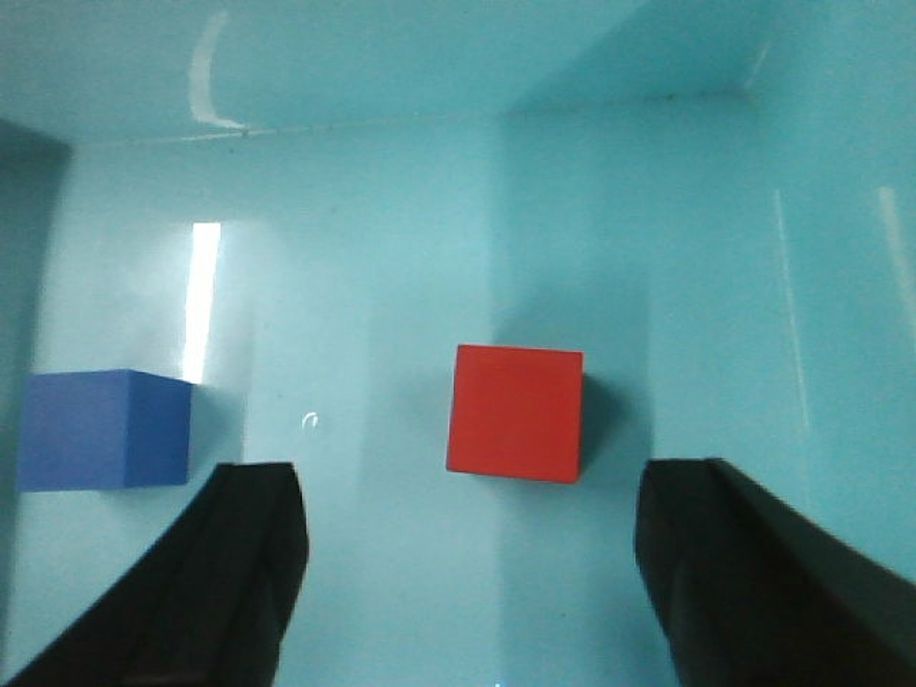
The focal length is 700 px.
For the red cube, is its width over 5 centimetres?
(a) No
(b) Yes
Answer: (a) No
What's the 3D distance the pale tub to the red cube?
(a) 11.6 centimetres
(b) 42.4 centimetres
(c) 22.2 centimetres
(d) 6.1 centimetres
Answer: (a) 11.6 centimetres
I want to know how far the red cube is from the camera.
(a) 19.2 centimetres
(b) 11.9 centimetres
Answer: (a) 19.2 centimetres
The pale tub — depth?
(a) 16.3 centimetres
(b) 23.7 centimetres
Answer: (b) 23.7 centimetres
